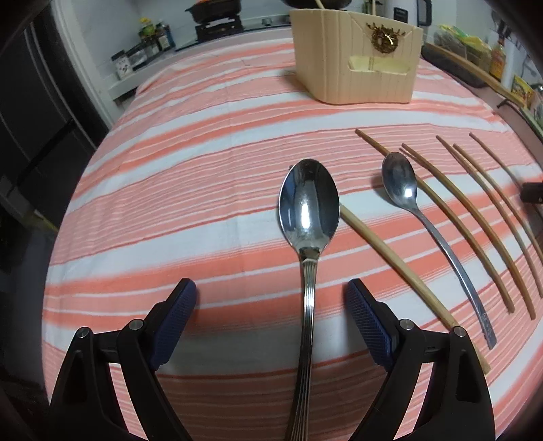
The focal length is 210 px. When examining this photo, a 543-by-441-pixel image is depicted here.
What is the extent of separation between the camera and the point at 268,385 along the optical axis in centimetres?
9.2

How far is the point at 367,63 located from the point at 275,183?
0.627ft

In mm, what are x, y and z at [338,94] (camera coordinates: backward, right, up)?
(-210, 84, 159)

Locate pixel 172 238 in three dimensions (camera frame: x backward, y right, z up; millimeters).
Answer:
(-153, -77, -11)

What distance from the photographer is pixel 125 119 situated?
329mm

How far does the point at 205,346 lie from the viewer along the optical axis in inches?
4.28

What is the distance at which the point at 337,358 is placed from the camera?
0.314 ft

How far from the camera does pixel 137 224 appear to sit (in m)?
0.167

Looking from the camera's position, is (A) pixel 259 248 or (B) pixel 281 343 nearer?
(B) pixel 281 343

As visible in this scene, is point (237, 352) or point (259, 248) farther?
point (259, 248)

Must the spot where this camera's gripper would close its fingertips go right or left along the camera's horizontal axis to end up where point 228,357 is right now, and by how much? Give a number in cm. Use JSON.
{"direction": "left", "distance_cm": 2.4}

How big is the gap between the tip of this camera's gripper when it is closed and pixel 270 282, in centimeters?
0.5

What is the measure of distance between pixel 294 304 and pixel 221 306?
4.6 centimetres

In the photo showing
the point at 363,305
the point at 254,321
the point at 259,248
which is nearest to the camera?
the point at 363,305

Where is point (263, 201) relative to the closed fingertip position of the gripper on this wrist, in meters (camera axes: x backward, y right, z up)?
(-0.028, -0.004, 0.052)

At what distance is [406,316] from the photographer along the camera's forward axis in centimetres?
10.0

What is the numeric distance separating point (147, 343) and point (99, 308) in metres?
0.124

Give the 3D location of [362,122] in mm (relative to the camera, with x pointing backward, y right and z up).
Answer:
(-198, 104, 113)

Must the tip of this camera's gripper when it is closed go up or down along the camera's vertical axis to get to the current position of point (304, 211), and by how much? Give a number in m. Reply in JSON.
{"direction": "up", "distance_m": 0.043}

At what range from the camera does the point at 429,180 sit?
0.481 feet

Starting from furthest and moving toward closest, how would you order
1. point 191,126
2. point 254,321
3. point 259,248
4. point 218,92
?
point 218,92, point 191,126, point 259,248, point 254,321

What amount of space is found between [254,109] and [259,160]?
10.1cm

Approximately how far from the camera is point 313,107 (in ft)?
0.728

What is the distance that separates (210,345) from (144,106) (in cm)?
46.4

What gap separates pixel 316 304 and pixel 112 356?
11.0 centimetres

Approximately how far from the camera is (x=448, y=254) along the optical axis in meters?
0.110

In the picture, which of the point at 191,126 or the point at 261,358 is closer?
the point at 261,358
